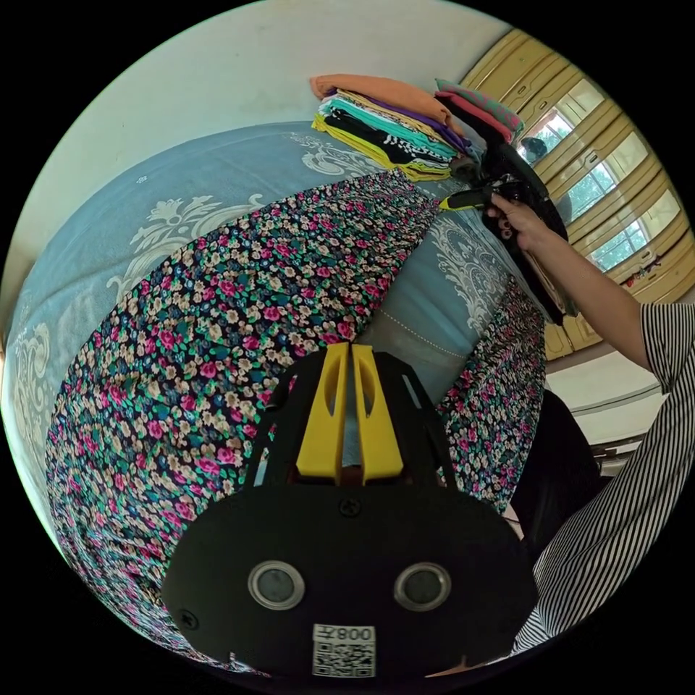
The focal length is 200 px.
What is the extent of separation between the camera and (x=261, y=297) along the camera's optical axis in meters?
0.18

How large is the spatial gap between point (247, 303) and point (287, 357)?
0.06m

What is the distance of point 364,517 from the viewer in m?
0.04

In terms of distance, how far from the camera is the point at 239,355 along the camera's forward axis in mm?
155

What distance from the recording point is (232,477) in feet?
0.41

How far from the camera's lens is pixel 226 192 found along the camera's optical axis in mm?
209

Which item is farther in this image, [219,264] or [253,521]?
[219,264]

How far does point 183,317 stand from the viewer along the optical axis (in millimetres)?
146

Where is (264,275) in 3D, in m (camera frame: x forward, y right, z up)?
(0.185, -0.088, 0.079)

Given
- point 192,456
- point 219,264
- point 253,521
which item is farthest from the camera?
point 219,264

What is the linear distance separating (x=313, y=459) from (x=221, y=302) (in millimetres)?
167

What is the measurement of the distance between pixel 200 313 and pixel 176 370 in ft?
0.18

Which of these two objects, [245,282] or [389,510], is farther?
[245,282]

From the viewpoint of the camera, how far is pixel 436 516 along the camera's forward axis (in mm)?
43

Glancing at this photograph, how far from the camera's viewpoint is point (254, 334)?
165 millimetres

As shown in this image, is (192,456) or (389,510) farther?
(192,456)

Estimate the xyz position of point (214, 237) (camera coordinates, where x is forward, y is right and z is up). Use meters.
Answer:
(0.179, -0.158, 0.134)

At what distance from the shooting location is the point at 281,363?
0.544 ft

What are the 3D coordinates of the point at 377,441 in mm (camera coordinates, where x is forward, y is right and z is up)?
(70, 9, -32)

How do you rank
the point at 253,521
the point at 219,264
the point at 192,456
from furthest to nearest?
the point at 219,264 > the point at 192,456 > the point at 253,521

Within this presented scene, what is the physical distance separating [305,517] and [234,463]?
4.84 inches

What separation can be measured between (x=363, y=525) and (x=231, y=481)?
0.14 metres

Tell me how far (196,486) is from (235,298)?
0.546 ft
